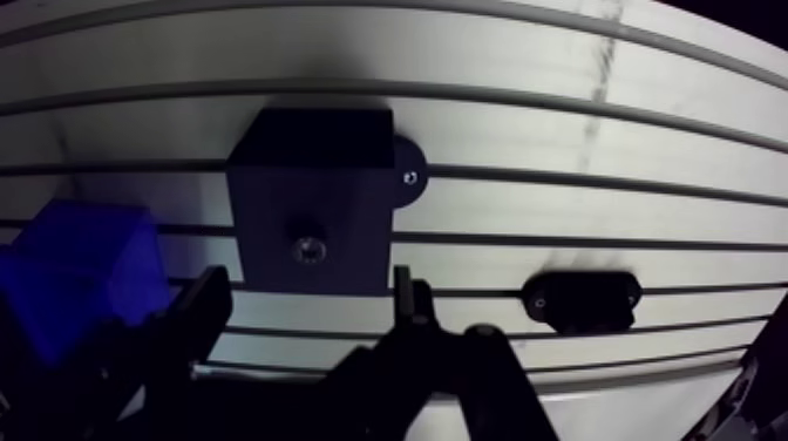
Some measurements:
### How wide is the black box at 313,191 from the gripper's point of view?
0.073 metres

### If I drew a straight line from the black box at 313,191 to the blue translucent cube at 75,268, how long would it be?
0.156 metres

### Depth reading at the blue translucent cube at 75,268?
0.214 metres

